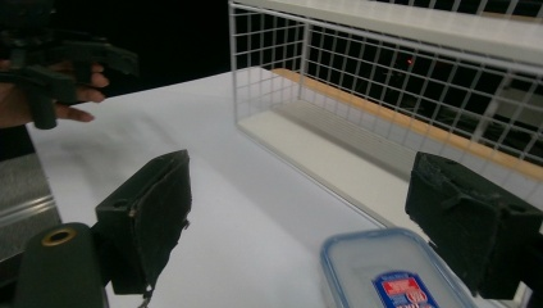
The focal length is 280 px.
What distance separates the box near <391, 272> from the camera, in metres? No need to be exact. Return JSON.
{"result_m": 0.21}

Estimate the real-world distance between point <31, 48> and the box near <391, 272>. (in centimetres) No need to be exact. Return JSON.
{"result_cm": 39}

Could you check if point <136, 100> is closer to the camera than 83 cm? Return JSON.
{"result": true}

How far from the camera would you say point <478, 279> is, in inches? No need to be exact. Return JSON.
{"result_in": 3}

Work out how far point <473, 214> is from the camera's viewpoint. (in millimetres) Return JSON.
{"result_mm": 68}

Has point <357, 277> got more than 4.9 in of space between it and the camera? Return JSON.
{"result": true}

